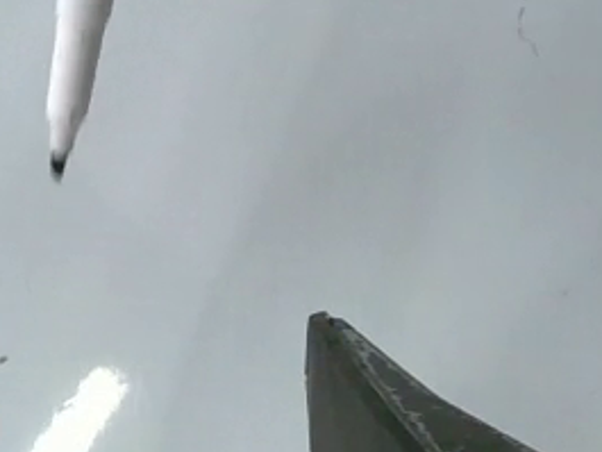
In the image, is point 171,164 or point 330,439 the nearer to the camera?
point 330,439

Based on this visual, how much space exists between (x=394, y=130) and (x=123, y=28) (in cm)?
12.4

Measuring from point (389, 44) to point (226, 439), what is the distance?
17.3 cm

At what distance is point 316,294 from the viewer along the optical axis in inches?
13.73

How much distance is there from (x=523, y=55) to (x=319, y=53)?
7.9 cm

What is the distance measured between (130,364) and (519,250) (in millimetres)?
141

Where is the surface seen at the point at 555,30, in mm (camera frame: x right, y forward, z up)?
(98, 399, 77)

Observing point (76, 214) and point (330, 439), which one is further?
point (76, 214)

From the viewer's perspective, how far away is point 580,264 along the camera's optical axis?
351 mm

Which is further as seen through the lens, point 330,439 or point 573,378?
point 573,378

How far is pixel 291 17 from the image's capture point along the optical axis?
41.0cm

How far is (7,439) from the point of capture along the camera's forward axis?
0.326 metres

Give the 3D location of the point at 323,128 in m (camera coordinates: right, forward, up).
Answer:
(0.007, 0.382, 0.038)

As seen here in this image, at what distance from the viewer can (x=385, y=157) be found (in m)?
0.375

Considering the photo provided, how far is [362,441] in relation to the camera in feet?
0.352

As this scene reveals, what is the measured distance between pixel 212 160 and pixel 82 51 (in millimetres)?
207

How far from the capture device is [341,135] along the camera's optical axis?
1.248 ft

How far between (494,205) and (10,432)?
18.8 centimetres

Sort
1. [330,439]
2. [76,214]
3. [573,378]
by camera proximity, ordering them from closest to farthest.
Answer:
[330,439], [573,378], [76,214]

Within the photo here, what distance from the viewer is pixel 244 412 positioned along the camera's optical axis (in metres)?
0.329

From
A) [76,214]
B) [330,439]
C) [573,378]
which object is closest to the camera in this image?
[330,439]

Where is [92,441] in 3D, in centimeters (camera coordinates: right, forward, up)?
(-7.1, 32.5, -7.2)

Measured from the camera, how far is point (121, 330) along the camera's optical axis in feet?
1.128
